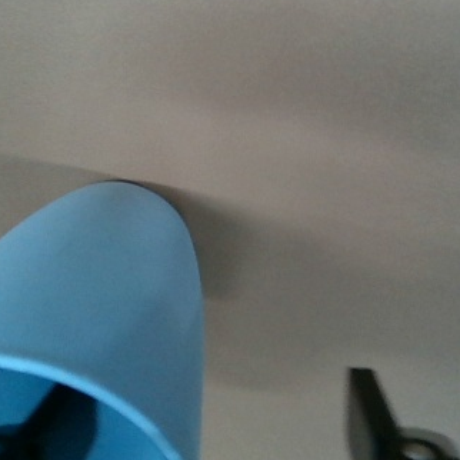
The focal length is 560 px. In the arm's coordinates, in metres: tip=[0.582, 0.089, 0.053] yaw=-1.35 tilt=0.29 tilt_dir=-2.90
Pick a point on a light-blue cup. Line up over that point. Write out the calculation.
Light-blue cup: at (82, 300)
Going straight down, the gripper lands at: (231, 286)
Gap right in the image ≈ -0.028 m
Gap up in the image ≈ 0.051 m (measured parallel to the ground, though from here the point appears below the landing spot)
Image right, in the arm's axes = (cos(yaw), sin(yaw)) = (cos(-1.35), sin(-1.35)) = (0.219, -0.976)
Image up, in the arm's axes = (-sin(yaw), cos(yaw)) = (0.976, 0.219)
Move = gap right × image right + gap up × image up = -0.028 × (0.219, -0.976) + 0.051 × (0.976, 0.219) = (0.044, 0.038) m
Target = tip + move = (0.582, 0.089) + (0.044, 0.038) = (0.626, 0.127) m
Length of the move = √(0.044² + 0.038²) = 0.058 m
Lined up before moving (within 0.02 m)? 0.058 ≥ 0.02, so no
